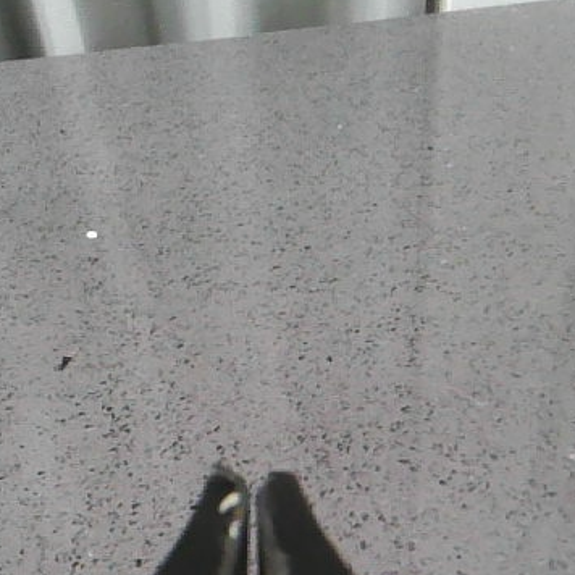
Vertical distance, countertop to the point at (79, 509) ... 0.000 meters
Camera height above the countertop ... 0.216 meters
